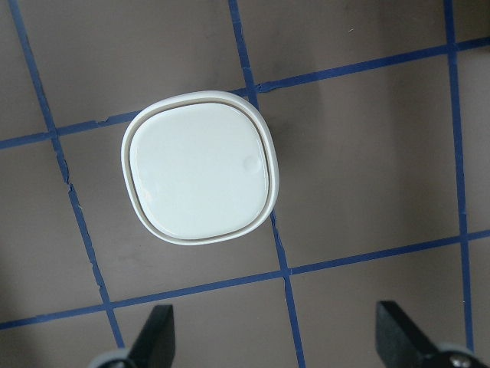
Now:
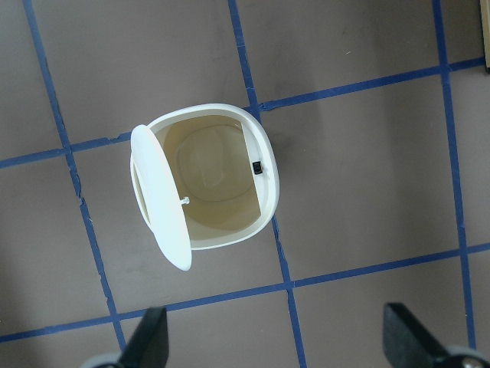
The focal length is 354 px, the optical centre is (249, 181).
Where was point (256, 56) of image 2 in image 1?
[253, 33]
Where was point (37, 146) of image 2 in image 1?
[21, 129]
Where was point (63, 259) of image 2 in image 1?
[53, 247]
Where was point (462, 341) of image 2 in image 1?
[458, 329]
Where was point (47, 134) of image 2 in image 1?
[30, 117]
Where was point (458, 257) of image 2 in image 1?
[458, 244]
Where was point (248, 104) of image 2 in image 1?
[244, 85]
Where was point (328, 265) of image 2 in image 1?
[326, 253]
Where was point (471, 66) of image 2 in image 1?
[480, 45]
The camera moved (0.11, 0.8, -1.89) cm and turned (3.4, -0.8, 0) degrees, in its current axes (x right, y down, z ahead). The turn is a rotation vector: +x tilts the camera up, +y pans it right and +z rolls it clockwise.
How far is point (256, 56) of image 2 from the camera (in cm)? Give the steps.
Match in image 1: (253, 33)
Lens distortion: small
Without the rotation = (253, 33) rotated by (-3.4, 0.8, 0) degrees = (258, 57)
Shift in x = 258 - 256 = 2 px, too small to triangulate
Depth ~ 42.8 cm
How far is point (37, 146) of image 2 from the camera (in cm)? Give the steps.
Match in image 1: (21, 129)
Lens distortion: small
Without the rotation = (21, 129) rotated by (-3.4, 0.8, 0) degrees = (29, 151)
Shift in x = 29 - 37 = -8 px, too small to triangulate
Depth ~ 44.5 cm
